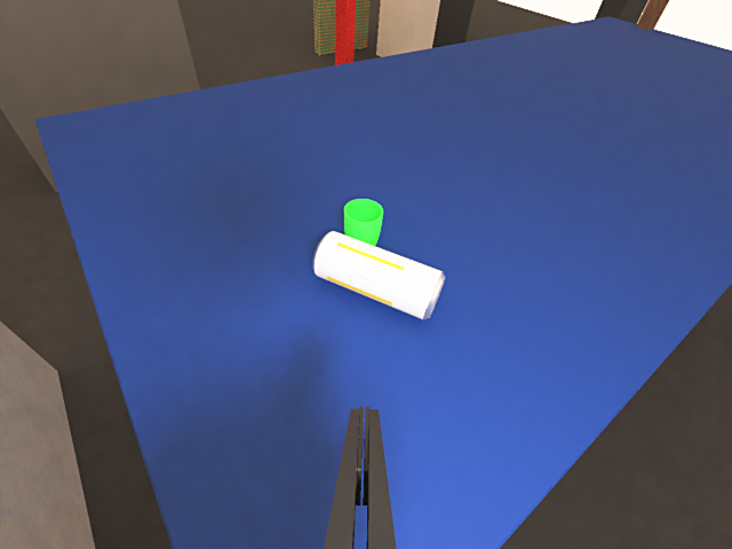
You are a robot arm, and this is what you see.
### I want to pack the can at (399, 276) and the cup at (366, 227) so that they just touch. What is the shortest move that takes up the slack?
Approximately 1.2 cm

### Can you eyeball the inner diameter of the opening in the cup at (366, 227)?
Approximately 4.2 cm

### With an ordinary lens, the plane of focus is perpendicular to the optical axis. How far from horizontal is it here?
Approximately 43°

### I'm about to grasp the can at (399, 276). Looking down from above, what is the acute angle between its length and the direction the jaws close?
Approximately 24°

